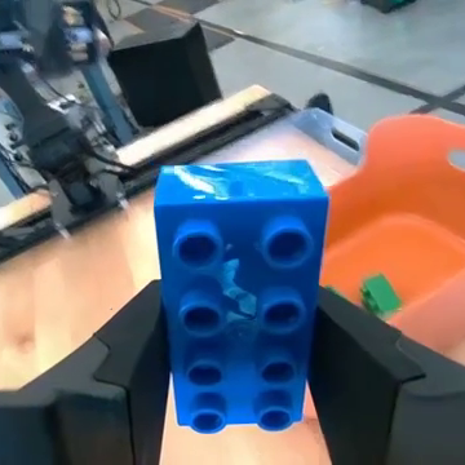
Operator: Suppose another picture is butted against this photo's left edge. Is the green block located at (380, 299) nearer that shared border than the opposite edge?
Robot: no
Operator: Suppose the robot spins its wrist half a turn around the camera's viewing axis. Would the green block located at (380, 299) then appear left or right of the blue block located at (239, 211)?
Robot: left
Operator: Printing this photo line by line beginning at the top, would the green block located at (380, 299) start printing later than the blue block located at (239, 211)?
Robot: yes
